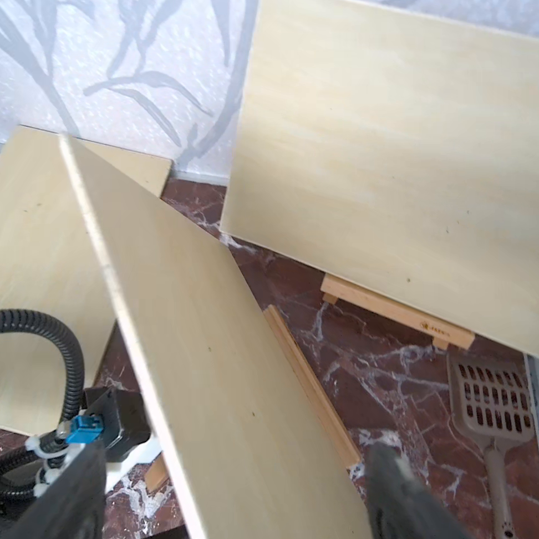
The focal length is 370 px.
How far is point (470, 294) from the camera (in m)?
0.455
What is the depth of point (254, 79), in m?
0.451
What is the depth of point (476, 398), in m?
0.469
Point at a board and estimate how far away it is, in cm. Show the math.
Position in the image: (476, 168)
Endpoints: (462, 326), (522, 36)
Span in the image = √((522 - 462)² + (326 - 36)²) = 296 px
Real span ≈ 30.4 cm
Distance = focal length · real span / span in the image = 370 · 30.4 / 296 = 38.0 cm
